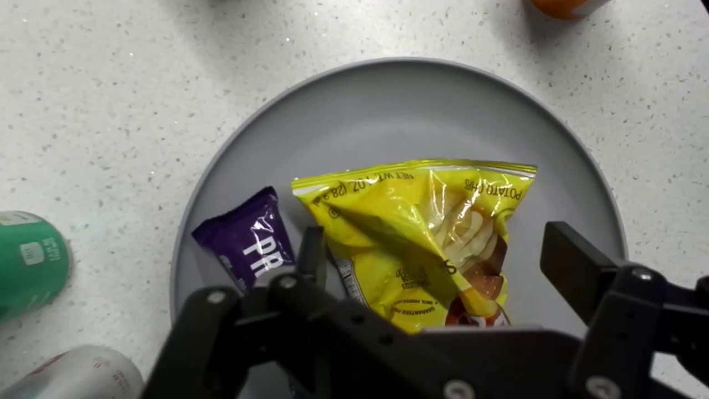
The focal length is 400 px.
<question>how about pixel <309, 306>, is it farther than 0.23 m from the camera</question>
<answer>no</answer>
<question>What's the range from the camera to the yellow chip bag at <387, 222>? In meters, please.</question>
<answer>0.192 m</answer>
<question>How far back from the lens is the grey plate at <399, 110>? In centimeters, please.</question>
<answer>24.0 cm</answer>
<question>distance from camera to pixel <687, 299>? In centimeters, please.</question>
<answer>11.0 cm</answer>
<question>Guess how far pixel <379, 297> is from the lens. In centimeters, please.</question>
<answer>22.2 cm</answer>
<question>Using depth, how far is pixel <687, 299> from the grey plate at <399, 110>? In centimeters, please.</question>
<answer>16.6 cm</answer>
